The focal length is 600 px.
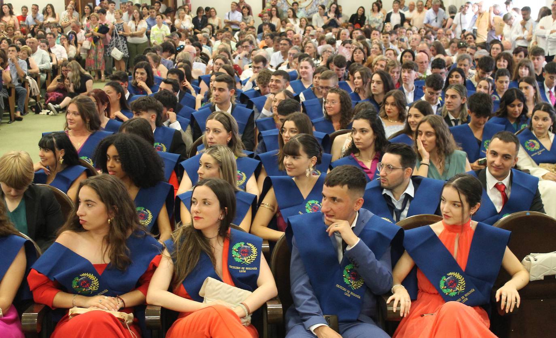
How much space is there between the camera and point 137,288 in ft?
8.84

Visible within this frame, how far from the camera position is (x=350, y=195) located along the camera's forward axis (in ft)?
8.79

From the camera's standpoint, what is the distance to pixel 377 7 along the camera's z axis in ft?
55.0

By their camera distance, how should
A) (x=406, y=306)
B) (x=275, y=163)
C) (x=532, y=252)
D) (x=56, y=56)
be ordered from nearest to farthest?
1. (x=406, y=306)
2. (x=532, y=252)
3. (x=275, y=163)
4. (x=56, y=56)

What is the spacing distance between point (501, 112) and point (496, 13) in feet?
36.3

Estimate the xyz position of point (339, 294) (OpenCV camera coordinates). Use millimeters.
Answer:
(273, 559, 2662)

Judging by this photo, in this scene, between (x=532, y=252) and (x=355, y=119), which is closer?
(x=532, y=252)

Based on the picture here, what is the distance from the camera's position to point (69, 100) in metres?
9.42

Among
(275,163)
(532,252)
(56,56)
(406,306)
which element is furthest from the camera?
(56,56)

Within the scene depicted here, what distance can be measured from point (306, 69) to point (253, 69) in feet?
4.33

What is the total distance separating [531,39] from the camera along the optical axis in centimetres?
1203

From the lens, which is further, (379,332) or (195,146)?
(195,146)

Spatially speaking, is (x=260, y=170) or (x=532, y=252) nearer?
(x=532, y=252)

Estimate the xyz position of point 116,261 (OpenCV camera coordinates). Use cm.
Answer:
(-72, 41, 266)

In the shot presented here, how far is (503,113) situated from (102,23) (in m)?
10.0

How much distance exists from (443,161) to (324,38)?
7.02m

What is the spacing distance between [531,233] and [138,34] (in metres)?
11.4

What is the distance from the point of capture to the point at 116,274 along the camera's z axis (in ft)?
8.73

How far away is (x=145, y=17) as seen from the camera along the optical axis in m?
14.8

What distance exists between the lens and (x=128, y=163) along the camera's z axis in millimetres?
3387

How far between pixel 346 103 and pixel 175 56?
6132 millimetres

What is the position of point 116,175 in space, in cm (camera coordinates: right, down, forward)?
(-92, 4, 342)

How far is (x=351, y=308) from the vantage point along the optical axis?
8.68ft
